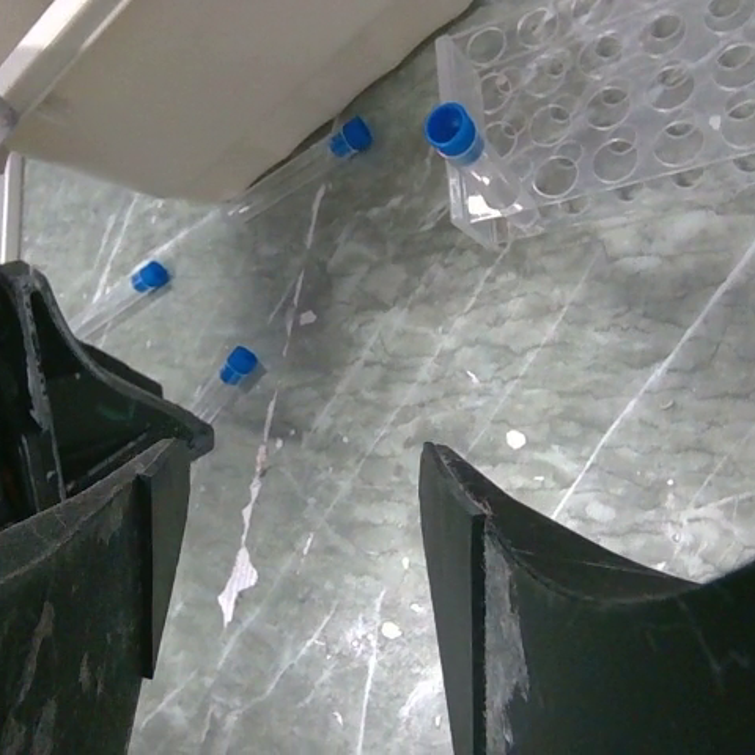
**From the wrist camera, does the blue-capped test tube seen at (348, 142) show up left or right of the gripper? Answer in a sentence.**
Compared with the jaws, the blue-capped test tube seen at (348, 142) is off to the right.

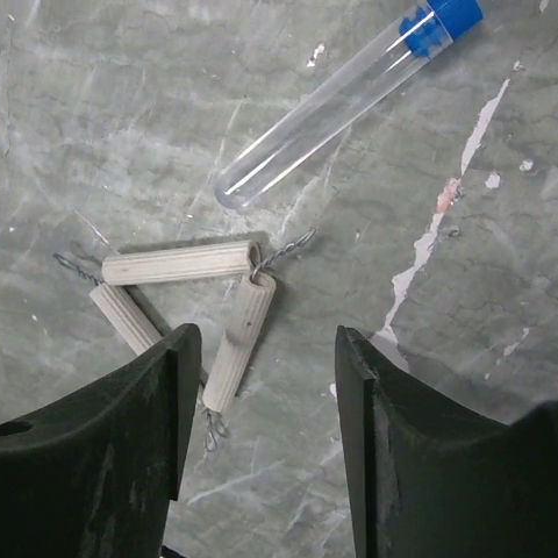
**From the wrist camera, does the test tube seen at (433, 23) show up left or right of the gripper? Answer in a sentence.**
Compared with the jaws, the test tube seen at (433, 23) is off to the right.

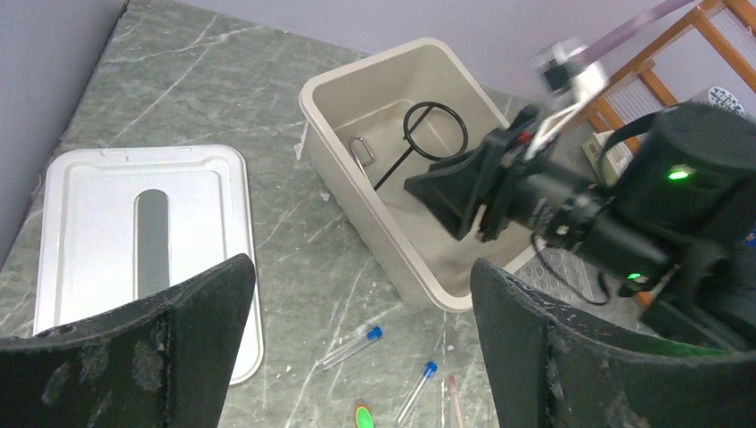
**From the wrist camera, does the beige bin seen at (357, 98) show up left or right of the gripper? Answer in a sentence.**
Compared with the jaws, the beige bin seen at (357, 98) is off to the left.

